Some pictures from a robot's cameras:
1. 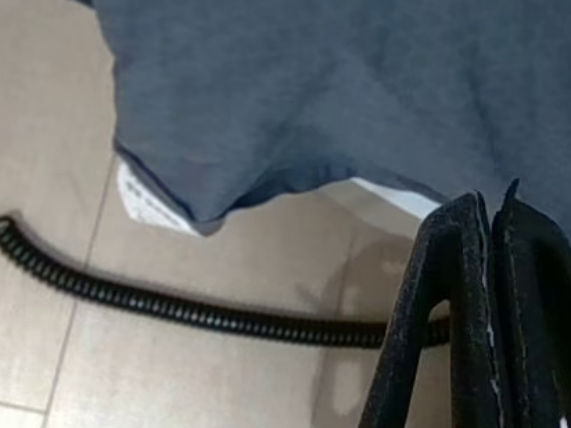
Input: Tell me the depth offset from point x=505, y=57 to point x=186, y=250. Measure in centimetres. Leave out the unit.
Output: 51.6
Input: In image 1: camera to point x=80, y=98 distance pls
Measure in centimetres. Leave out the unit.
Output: 73.4
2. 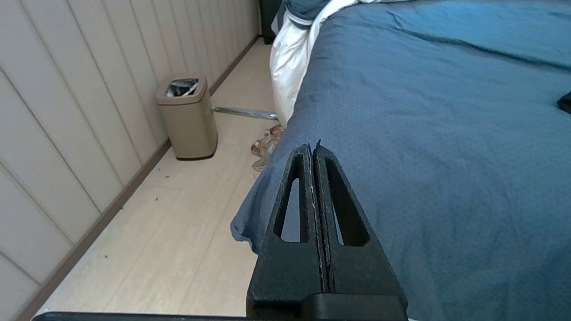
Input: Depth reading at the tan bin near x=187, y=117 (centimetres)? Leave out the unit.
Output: 95.7
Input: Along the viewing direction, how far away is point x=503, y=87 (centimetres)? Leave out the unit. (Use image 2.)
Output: 41.8
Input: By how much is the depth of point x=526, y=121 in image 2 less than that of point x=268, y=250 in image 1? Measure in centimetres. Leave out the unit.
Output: 38.8
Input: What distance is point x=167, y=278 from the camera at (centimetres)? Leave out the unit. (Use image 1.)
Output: 73.6
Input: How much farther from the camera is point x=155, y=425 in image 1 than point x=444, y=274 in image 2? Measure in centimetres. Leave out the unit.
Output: 39.5
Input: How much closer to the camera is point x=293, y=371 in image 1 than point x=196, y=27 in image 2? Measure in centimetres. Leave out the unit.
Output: 48.5
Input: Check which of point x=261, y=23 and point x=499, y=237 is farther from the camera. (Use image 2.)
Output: point x=261, y=23
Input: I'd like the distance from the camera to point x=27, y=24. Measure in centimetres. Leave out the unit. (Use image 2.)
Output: 60.2
